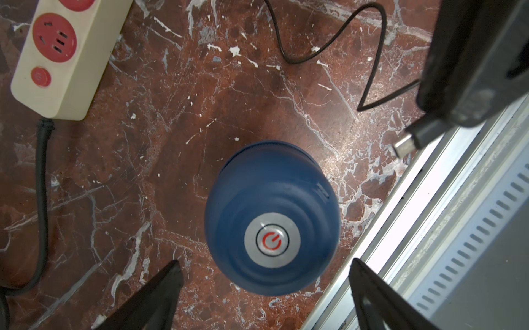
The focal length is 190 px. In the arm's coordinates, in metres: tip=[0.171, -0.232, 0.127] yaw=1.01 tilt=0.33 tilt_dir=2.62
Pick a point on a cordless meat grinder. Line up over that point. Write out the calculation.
Cordless meat grinder: at (271, 217)
Spot straight below the gripper: (263, 264)
Error right in the image ≈ 0.004 m
Error up in the image ≈ 0.025 m
Image right, in the arm's axes = (cos(yaw), sin(yaw)) = (cos(1.01), sin(1.01)) = (0.532, 0.847)
Image up, in the arm's axes = (-sin(yaw), cos(yaw)) = (-0.847, 0.532)
Move = error right × image right + error up × image up = 0.004 × (0.532, 0.847) + 0.025 × (-0.847, 0.532) = (-0.019, 0.017) m
New position = tip + move = (0.171, -0.232) + (-0.019, 0.017) = (0.152, -0.215) m
Distance to move = √((-0.019)² + 0.017²) = 0.025 m
Lined up before moving (within 0.02 m)? 0.025 ≥ 0.02, so no
